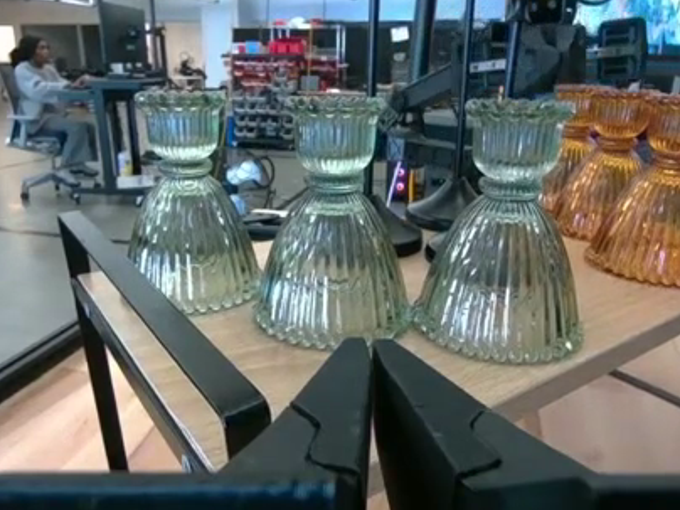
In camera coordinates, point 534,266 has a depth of 7.6 in.
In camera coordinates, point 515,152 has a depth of 7.7 in.
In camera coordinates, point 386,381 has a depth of 3.5 in.
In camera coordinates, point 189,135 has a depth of 8.6 in.
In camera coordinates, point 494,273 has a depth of 7.6 in.
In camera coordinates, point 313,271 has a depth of 7.8 in.
